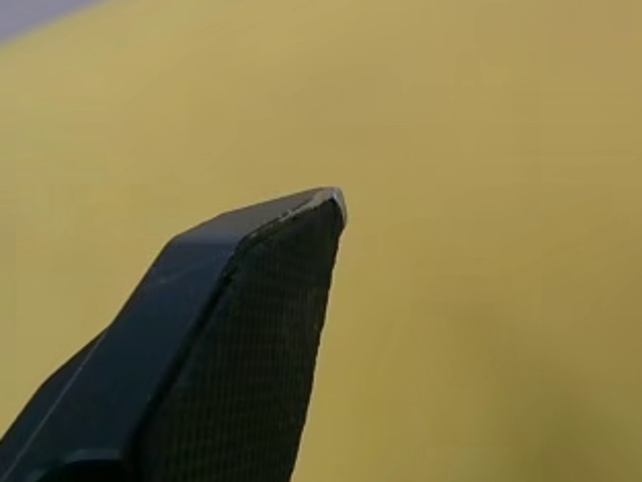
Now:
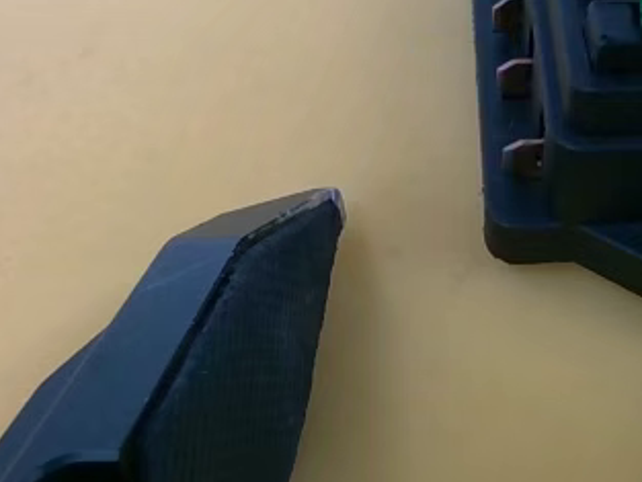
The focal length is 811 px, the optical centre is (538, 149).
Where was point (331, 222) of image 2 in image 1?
on the gripper
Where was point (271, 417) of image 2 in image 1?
on the gripper
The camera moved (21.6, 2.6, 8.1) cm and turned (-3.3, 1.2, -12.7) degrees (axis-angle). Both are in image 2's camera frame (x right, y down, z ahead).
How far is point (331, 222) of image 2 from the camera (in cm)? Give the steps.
Match in image 1: it moves with the camera, so can't triangulate
Estimated depth ≈ 10.3 cm
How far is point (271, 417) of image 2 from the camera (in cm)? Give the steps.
Match in image 1: it moves with the camera, so can't triangulate
Estimated depth ≈ 7.9 cm
